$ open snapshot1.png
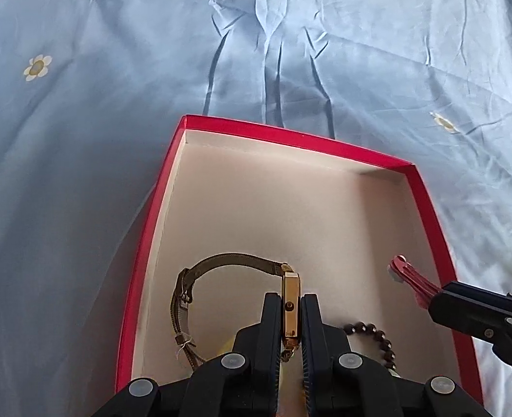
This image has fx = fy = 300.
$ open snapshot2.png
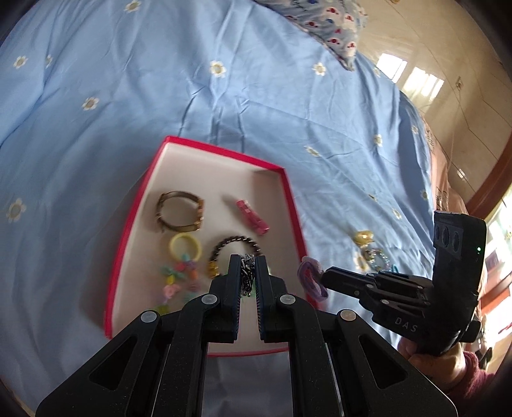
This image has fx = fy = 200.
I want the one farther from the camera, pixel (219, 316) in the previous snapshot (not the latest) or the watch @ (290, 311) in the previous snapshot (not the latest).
pixel (219, 316) in the previous snapshot (not the latest)
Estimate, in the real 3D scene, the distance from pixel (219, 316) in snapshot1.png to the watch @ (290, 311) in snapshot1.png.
0.068 m
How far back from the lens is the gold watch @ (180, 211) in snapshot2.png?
0.239 m
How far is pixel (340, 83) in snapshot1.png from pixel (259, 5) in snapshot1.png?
0.153 m
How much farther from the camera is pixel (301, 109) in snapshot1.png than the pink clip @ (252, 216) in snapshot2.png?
0.055 m
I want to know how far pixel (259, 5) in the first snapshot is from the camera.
0.329 m
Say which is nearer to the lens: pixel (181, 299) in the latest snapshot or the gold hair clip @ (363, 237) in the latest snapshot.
pixel (181, 299) in the latest snapshot
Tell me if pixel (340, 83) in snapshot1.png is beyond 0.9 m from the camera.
no
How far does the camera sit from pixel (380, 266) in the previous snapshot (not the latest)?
0.207 m
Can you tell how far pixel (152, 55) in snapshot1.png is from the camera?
0.331 m
